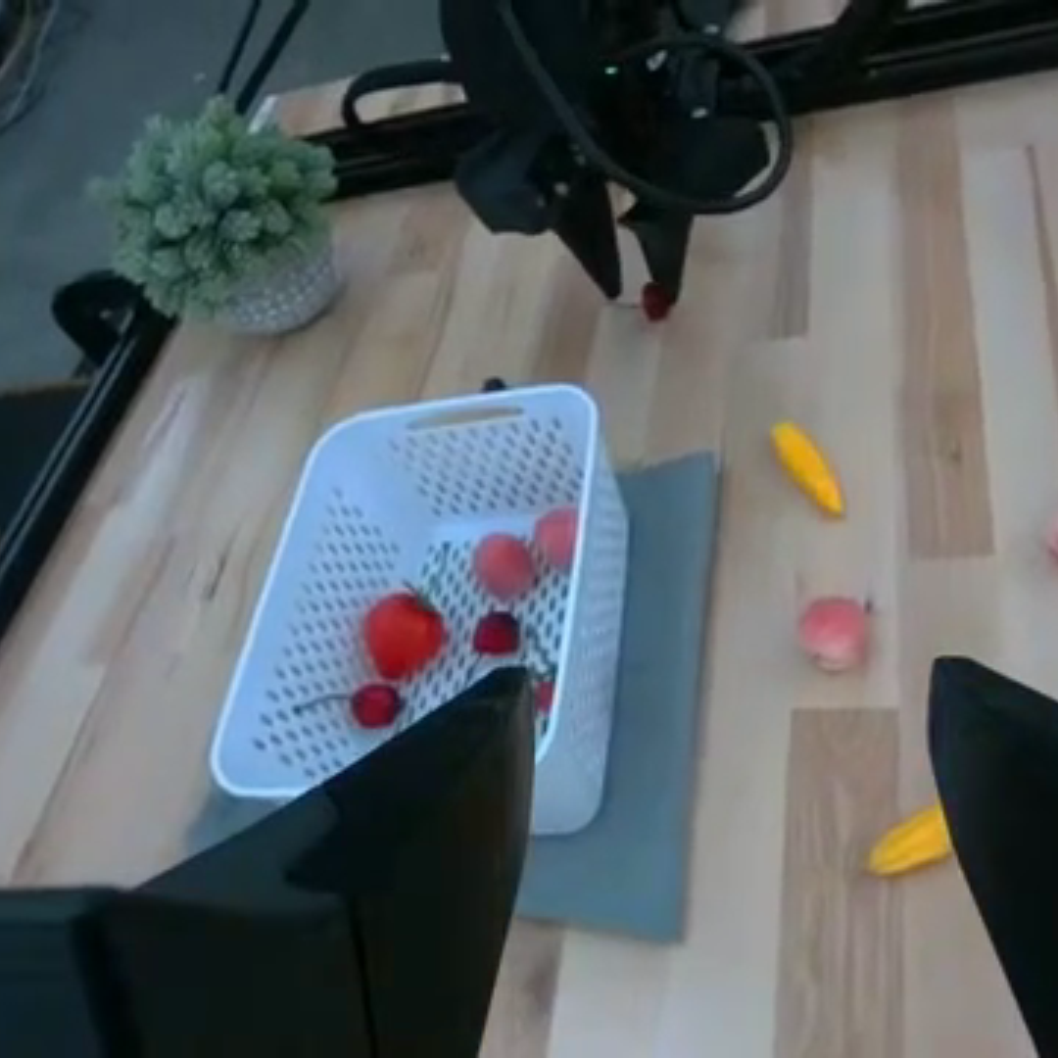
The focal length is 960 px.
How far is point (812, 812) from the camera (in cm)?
38.9
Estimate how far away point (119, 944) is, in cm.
3.7
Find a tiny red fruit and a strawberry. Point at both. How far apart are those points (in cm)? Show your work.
Tiny red fruit: pixel (377, 700), depth ≈ 45.1 cm
Strawberry: pixel (404, 627), depth ≈ 45.8 cm
Gap in the image plane ≈ 3.6 cm
Depth gap = 45.8 − 45.1 = 0.7 cm
Distance = √(gap in the image plane² + depth gap²) = √(3.6² + 0.7²) = 3.7 cm
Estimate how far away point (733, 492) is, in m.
0.492
